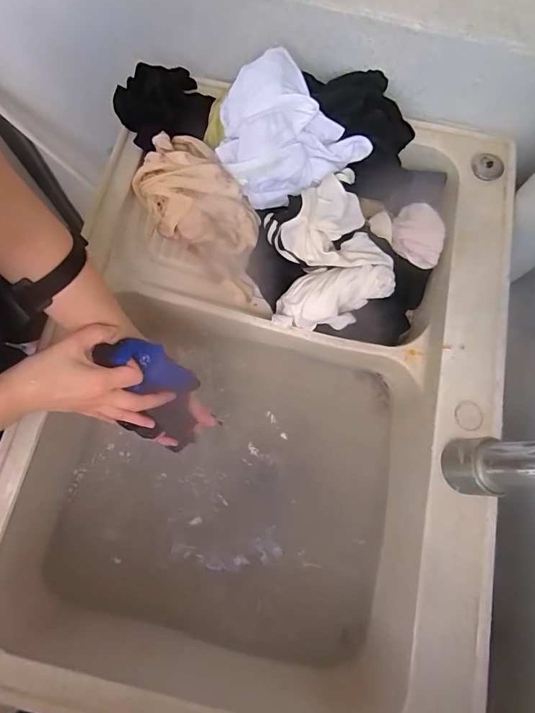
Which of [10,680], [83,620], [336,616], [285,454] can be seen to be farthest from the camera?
[285,454]

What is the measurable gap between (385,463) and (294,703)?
13.59 inches

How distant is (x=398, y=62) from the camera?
0.560 meters

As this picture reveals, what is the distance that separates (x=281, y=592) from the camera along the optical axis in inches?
26.83

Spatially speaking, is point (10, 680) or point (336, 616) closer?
point (10, 680)

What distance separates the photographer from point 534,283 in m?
0.631

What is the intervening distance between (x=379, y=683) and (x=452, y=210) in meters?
0.665

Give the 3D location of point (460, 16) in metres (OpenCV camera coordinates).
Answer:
(0.238, -0.421, 0.503)

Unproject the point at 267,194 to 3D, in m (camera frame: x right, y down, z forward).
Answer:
(0.000, -0.237, 0.602)

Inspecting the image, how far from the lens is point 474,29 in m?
0.504

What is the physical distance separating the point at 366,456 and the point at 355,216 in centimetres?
39.6

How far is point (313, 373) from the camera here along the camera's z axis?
74.0cm

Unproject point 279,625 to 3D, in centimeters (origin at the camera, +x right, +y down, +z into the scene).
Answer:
(1.6, 39.1, 65.0)

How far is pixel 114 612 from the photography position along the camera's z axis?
2.014ft

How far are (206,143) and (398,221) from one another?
30.9 centimetres

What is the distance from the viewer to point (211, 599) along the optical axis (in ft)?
2.174

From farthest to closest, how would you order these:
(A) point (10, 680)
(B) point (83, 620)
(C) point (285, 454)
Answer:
(C) point (285, 454)
(B) point (83, 620)
(A) point (10, 680)

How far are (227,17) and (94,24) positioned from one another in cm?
24.0

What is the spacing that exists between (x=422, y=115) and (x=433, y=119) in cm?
1.8

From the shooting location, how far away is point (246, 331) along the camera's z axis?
635 millimetres

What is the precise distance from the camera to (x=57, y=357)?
1.346ft

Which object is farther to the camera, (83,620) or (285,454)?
(285,454)

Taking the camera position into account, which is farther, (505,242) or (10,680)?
(505,242)
